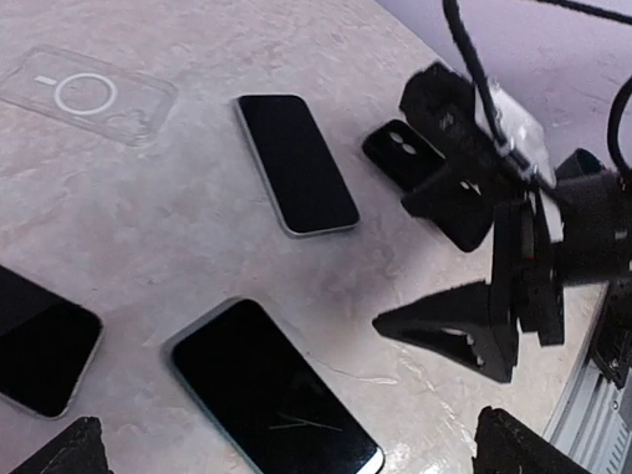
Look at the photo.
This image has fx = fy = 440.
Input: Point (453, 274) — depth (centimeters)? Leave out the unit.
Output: 38.2
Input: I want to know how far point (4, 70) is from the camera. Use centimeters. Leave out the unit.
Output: 29.9
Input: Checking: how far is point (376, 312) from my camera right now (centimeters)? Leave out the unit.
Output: 32.7
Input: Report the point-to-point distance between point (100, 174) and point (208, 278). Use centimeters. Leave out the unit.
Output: 11.2
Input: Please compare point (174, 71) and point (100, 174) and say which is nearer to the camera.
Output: point (100, 174)
